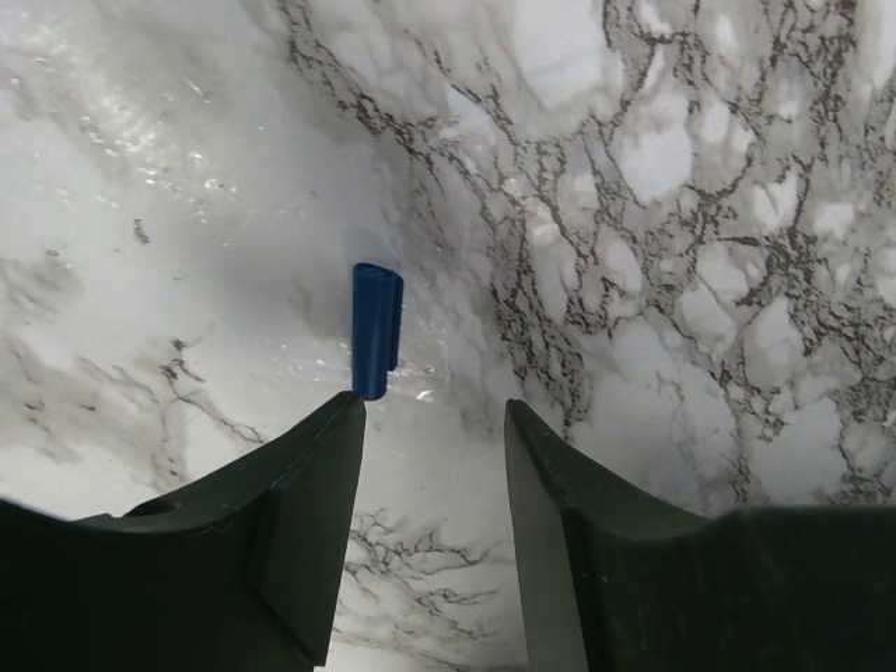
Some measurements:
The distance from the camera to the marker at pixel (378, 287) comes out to 15 cm.
